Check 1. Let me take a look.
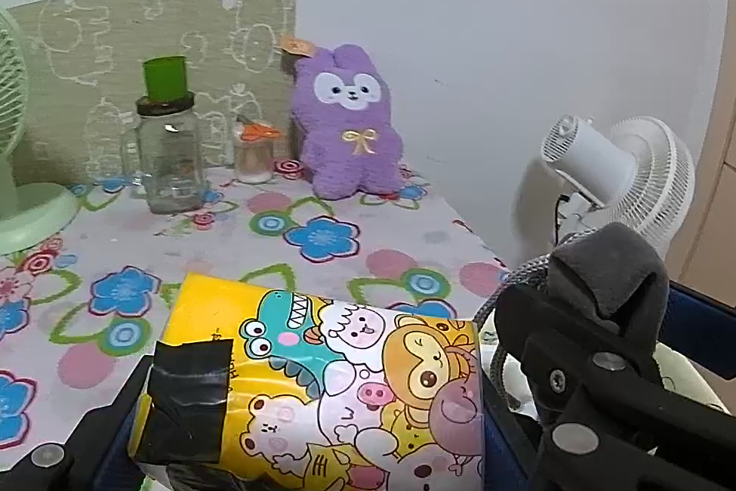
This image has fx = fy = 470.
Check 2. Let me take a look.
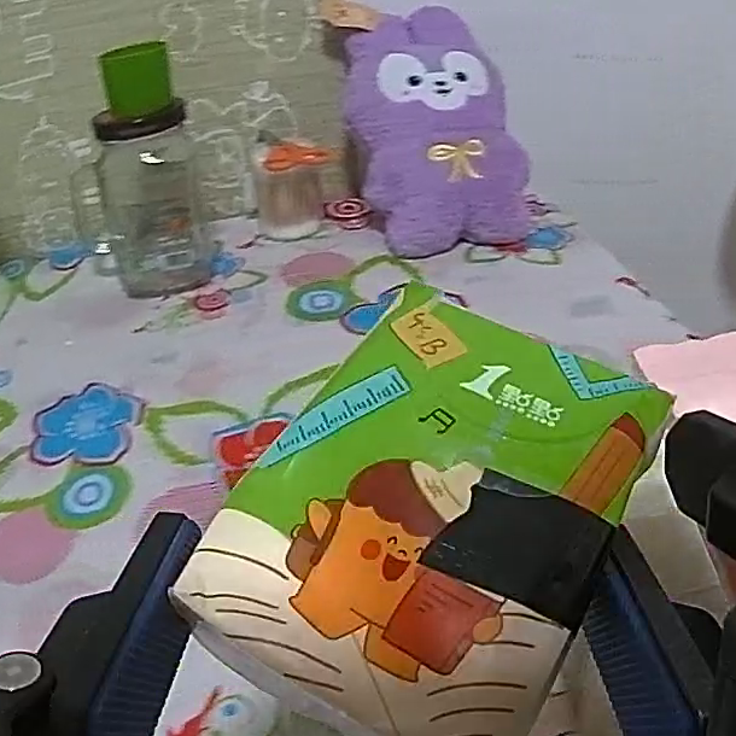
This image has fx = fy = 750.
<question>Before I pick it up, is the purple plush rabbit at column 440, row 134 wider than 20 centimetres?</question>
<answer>Nope</answer>
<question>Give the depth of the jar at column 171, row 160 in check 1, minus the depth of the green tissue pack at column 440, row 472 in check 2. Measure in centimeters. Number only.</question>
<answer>42.3</answer>
